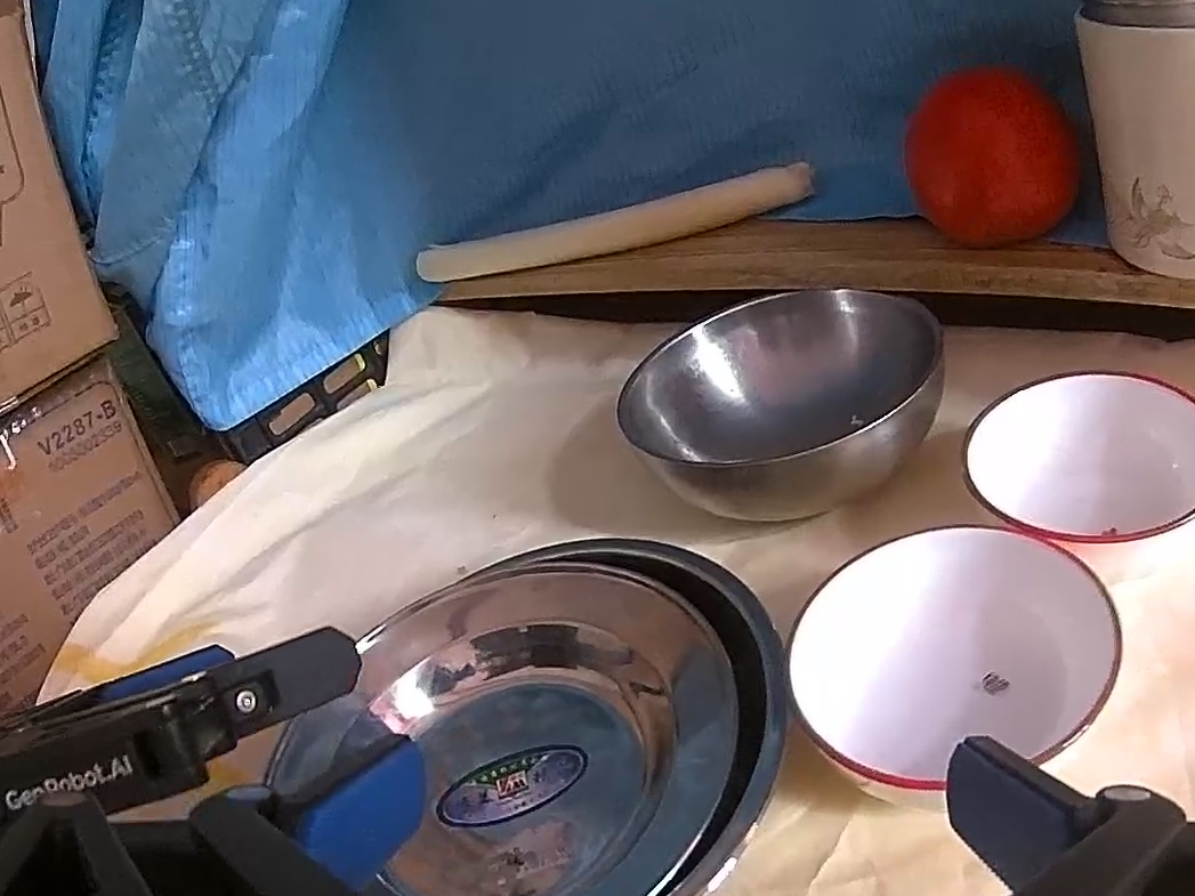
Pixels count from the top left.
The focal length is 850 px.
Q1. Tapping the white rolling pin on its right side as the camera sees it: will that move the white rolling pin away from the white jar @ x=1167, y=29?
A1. Yes.

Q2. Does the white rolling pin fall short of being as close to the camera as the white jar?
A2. Yes.

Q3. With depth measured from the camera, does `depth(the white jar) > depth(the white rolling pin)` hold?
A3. No.

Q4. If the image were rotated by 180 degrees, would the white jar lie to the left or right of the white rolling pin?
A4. Left.

